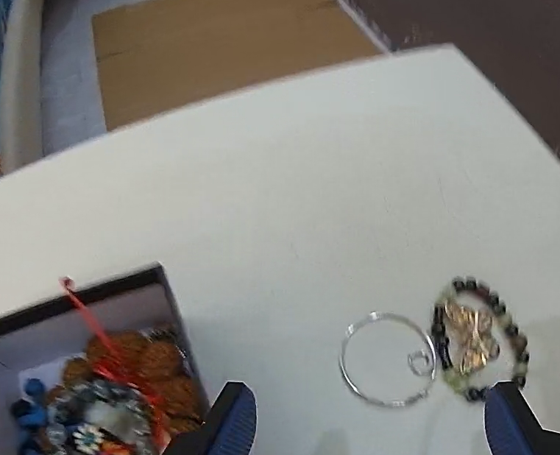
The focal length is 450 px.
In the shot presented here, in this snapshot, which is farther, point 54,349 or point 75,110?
point 75,110

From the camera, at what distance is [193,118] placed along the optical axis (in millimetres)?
301

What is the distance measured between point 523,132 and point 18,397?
0.370 m

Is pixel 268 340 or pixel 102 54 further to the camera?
pixel 102 54

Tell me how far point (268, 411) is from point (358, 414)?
0.044 meters

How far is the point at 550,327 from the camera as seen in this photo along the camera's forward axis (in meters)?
0.223

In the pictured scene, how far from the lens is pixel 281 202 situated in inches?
10.46

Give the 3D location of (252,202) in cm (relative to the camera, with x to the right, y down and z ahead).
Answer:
(-1.6, -1.5, 26.6)

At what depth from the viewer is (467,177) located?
280 millimetres

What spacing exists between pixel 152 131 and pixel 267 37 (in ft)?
2.878

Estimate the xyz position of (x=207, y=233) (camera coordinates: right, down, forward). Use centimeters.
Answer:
(-4.1, 0.3, 25.4)

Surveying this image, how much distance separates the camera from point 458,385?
8.19 inches

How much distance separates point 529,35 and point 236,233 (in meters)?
0.674

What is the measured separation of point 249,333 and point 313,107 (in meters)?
0.164

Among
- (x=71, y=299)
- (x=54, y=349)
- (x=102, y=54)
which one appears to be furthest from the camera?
(x=102, y=54)

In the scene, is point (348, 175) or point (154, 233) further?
point (348, 175)

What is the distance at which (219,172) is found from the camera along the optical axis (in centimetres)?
27.7

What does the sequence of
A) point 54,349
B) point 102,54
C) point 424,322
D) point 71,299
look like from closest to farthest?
point 71,299, point 54,349, point 424,322, point 102,54

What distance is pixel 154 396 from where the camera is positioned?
0.171 m

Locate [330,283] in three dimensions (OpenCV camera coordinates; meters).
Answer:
(0.026, 0.030, 0.239)

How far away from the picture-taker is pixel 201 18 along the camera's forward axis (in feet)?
3.663

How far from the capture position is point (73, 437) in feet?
0.544

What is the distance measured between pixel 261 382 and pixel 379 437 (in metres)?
0.063
